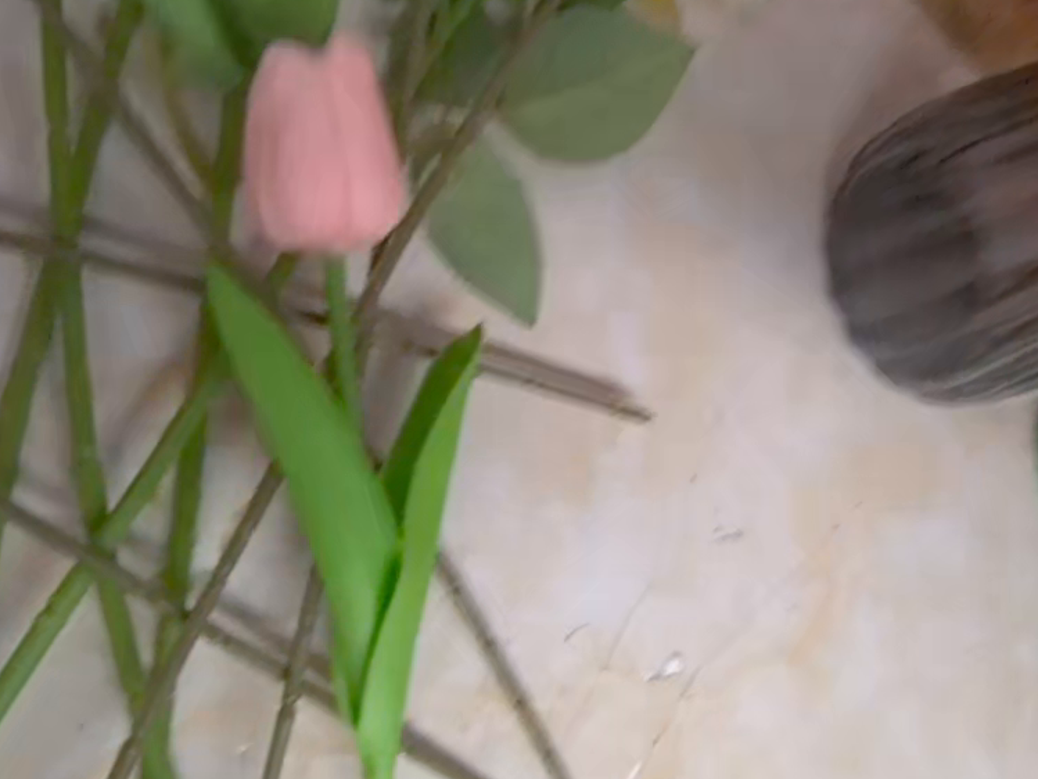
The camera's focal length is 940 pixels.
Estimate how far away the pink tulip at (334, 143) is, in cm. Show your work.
Physical size ≈ 3.2 cm
Edges: (245, 157), (393, 135)
Size in pixels = √((393 - 245)² + (157 - 135)²) = 150 px
Depth = focal length × physical size / size in pixels = 940 × 3.2 / 150 = 20.1 cm
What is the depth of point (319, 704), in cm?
23.3
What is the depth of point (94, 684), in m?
0.211
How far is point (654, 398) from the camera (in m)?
0.299
